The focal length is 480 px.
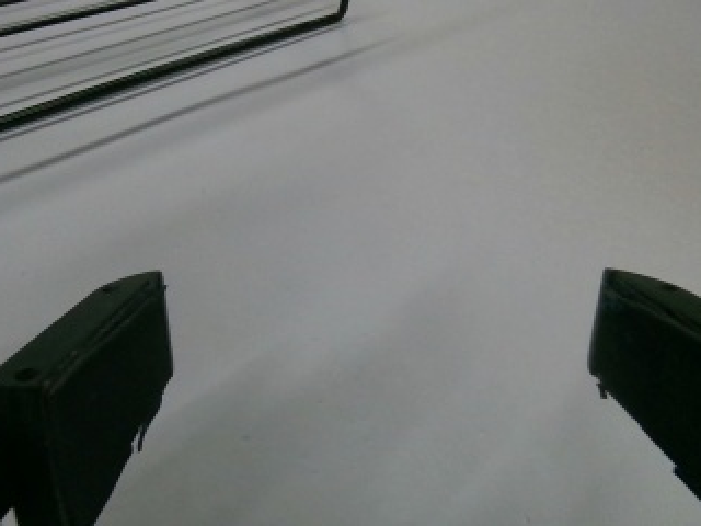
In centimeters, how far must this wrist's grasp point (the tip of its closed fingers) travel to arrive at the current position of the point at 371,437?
4.0

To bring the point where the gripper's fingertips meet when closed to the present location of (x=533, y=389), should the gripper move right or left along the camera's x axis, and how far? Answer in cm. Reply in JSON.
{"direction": "right", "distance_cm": 4.8}

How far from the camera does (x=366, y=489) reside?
0.386 feet

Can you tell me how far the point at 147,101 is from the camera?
0.625 feet

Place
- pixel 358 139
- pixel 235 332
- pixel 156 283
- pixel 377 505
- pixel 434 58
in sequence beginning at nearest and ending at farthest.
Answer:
pixel 156 283 < pixel 377 505 < pixel 235 332 < pixel 358 139 < pixel 434 58

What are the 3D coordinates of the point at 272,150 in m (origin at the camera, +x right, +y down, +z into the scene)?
(-0.030, -0.044, 0.183)

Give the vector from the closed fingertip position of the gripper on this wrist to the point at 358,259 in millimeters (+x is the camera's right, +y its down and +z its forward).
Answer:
(-3, -9, 45)

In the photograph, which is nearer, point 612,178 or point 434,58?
point 612,178

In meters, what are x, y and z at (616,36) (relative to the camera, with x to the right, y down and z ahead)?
(0.150, -0.128, 0.273)

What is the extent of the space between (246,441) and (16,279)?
8.6cm

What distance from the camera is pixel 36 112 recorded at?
178 millimetres

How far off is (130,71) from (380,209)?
126 millimetres

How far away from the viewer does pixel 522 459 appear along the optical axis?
127 mm

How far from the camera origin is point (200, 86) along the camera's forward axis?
20.0 cm

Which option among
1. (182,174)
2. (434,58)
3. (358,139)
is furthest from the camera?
(434,58)

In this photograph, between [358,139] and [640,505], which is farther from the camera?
[358,139]

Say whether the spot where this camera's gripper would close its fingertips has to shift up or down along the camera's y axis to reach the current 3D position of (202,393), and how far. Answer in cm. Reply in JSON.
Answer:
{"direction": "down", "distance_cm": 2.7}

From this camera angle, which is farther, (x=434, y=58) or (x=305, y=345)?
(x=434, y=58)

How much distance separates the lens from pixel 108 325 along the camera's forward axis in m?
0.070

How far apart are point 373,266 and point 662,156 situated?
0.148 meters

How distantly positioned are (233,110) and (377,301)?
103 millimetres

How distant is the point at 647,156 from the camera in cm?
21.1

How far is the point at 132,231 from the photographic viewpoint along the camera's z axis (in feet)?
0.503

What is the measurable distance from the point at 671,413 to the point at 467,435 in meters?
0.062

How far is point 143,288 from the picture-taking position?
0.271 ft

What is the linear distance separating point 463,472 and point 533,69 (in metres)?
0.202

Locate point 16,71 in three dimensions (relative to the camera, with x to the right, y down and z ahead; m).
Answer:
(-0.139, -0.080, 0.191)
